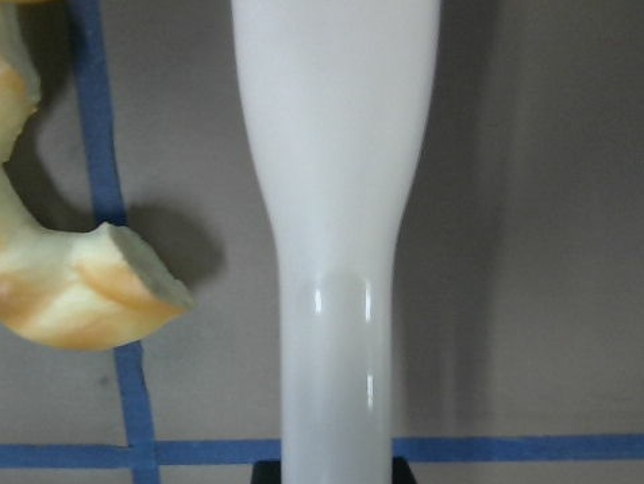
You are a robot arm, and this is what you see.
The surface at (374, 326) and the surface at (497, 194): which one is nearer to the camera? The surface at (374, 326).
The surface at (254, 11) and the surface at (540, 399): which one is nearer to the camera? The surface at (254, 11).
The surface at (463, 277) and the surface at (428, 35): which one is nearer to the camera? The surface at (428, 35).
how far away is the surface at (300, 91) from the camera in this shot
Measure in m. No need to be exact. 0.12 metres.
